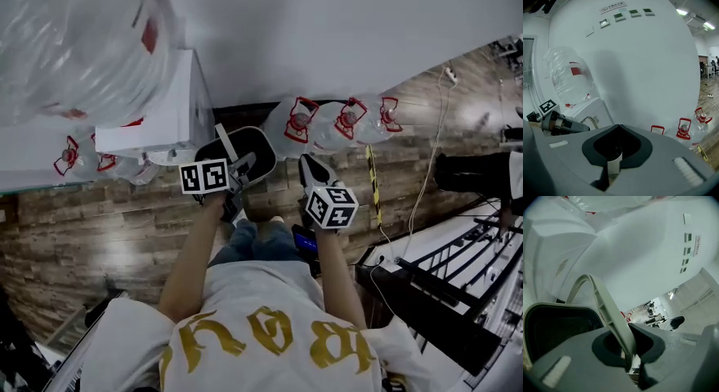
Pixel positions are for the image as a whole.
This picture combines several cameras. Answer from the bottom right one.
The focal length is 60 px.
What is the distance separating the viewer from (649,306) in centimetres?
475.5

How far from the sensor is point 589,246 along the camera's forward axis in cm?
22.4

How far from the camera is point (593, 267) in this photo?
1.070 ft

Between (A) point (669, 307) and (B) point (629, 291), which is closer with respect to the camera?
(B) point (629, 291)

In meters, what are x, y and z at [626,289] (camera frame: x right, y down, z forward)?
(0.049, -0.045, 0.541)

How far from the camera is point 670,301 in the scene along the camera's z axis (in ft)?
12.210

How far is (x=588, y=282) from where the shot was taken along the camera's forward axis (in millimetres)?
408

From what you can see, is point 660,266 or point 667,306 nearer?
point 660,266

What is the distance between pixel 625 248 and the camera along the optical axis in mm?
266

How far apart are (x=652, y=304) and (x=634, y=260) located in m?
5.251

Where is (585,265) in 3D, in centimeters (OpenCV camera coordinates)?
(-21.5, -17.3, 30.0)

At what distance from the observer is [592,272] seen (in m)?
0.347

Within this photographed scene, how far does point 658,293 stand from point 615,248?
73.7cm

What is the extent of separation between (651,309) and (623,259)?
5.263 meters

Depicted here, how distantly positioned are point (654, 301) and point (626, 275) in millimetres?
5305

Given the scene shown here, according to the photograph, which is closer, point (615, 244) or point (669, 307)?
point (615, 244)

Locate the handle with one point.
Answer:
[605,307]

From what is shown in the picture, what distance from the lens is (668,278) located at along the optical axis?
0.508 meters
